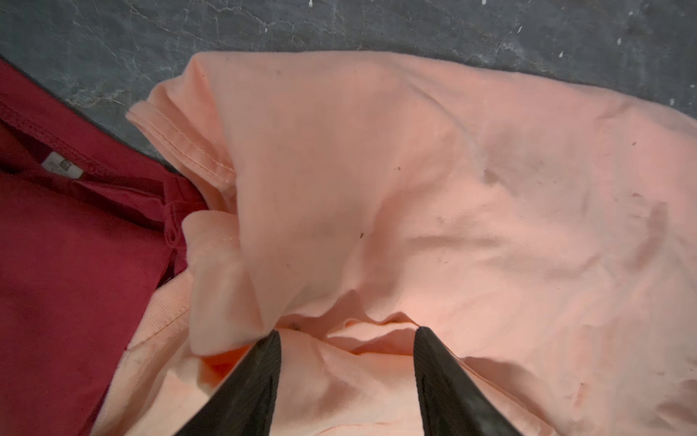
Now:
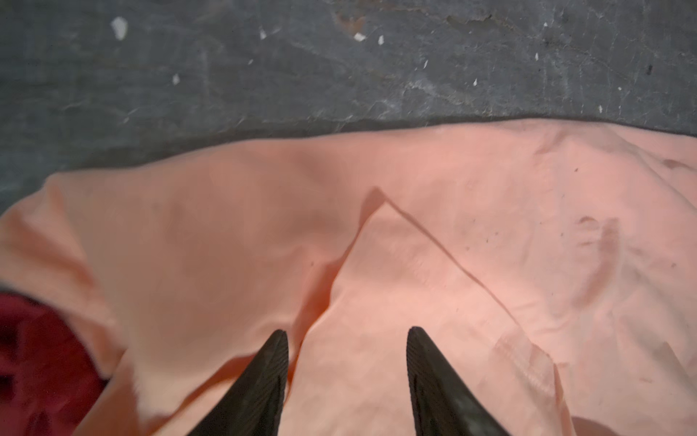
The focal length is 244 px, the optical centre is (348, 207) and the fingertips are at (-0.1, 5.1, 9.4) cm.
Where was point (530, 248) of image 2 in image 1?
[588, 201]
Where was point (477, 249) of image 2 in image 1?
[547, 186]
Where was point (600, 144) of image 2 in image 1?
[662, 121]
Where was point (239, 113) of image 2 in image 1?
[357, 42]
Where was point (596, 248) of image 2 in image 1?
[645, 223]
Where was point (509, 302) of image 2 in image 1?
[574, 245]
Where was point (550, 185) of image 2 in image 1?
[608, 150]
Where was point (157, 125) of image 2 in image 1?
[290, 39]
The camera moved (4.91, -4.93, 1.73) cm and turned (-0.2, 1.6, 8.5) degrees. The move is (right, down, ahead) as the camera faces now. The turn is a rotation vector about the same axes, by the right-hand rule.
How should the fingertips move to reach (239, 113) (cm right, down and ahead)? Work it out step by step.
In image 1: (357, 42)
Lens distortion: small
Without the rotation = (357, 42) rotated by (0.2, -1.6, -8.5) degrees = (326, 42)
Parallax in x = 326 - 239 = 87 px
Pixels from centre = 326 - 348 = -22 px
Depth = (focal length · move right - pixels from centre · move ahead) / parallax = (244 · 4.91 - (-22) · 1.73) / 87 = (1198.04 - (-38.06)) / 87 = 1236.1 / 87 = 14.2 cm
Right of the camera ≈ -6.4 cm
Down from the camera ≈ -5.1 cm
From the fingertips = (right, down, depth) - fingertips = (-6.4, -5.1, 14.2) - (-0.1, 5.1, 9.4) = (-6.3, -10.2, 4.8) cm
Is that point where the fingertips would close? no
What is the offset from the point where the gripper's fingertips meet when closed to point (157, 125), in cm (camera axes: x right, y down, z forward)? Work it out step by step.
In image 1: (290, 39)
Lens distortion: small
Without the rotation = (290, 39) rotated by (0.2, -1.6, -8.5) degrees = (258, 47)
Parallax in x = 258 - 157 = 101 px
Pixels from centre = 258 - 348 = -90 px
Depth = (focal length · move right - pixels from centre · move ahead) / parallax = (244 · 4.91 - (-90) · 1.73) / 101 = (1198.04 - (-155.7)) / 101 = 1353.74 / 101 = 13.4 cm
Right of the camera ≈ -10.5 cm
Down from the camera ≈ -4.2 cm
From the fingertips = (right, down, depth) - fingertips = (-10.5, -4.2, 13.4) - (-0.1, 5.1, 9.4) = (-10.4, -9.3, 4.0) cm
Is that point where the fingertips would close? no
